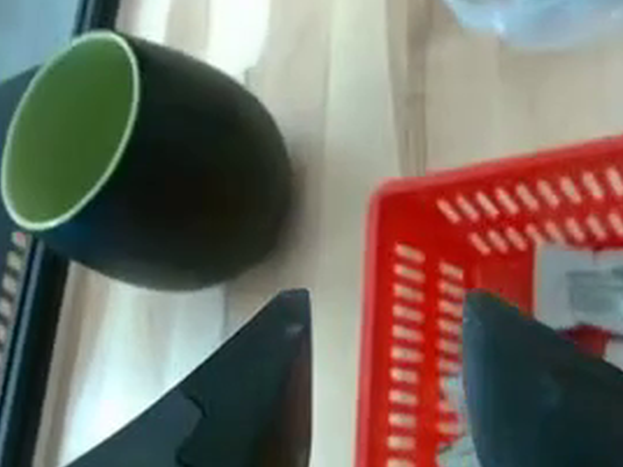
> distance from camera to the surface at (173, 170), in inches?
11.2 inches
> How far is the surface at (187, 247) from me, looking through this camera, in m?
0.304 metres
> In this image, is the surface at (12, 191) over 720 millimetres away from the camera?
no
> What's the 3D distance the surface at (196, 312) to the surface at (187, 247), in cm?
7.6 centimetres
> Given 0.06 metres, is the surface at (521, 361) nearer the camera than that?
no
